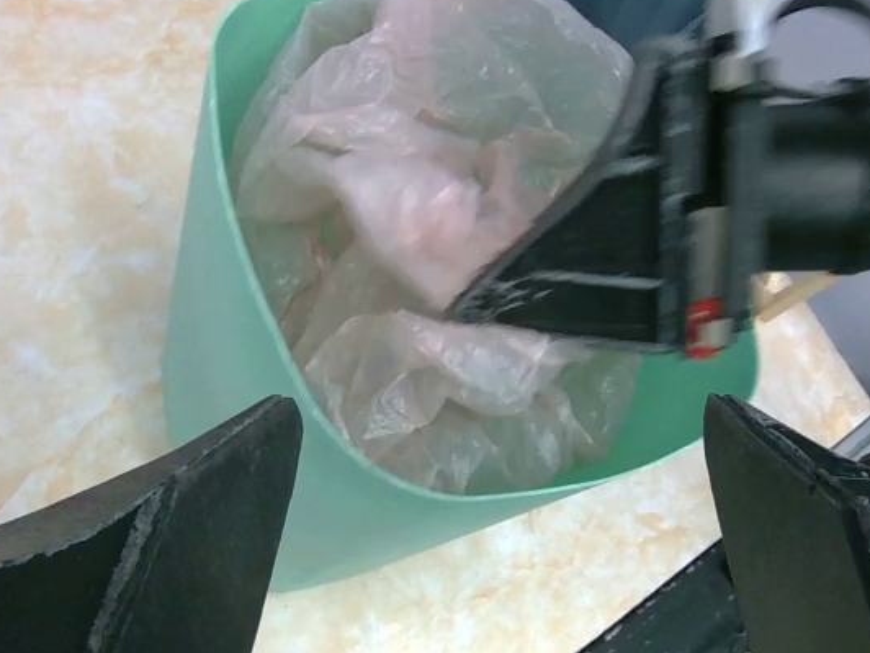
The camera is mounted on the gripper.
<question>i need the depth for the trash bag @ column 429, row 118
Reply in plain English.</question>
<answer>Around 9.8 inches.</answer>
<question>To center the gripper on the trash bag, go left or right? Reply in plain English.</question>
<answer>Going by the photo, left.</answer>
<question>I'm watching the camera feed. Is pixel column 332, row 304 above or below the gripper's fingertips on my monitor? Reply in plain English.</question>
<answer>Pixel column 332, row 304 appears above the gripper's fingertips in the image.</answer>
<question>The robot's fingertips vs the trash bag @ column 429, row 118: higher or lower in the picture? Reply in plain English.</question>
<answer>In the picture, the robot's fingertips appear lower than the trash bag @ column 429, row 118.</answer>
